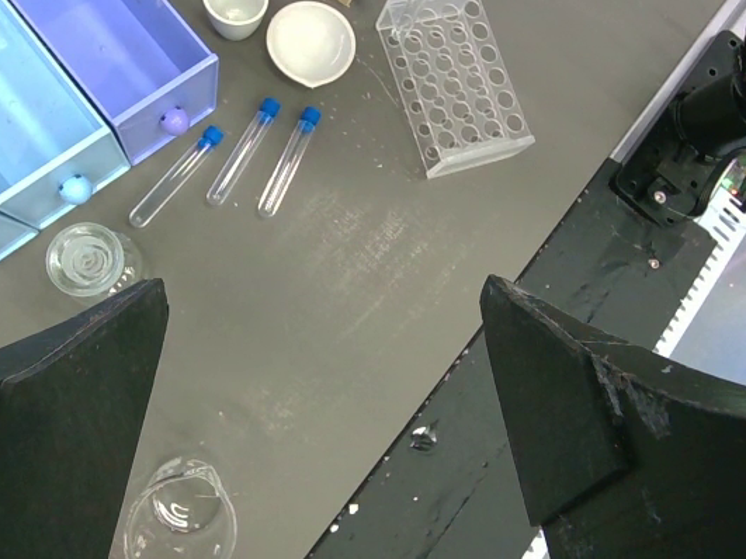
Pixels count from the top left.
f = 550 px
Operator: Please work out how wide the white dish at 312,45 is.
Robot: 6.5 centimeters
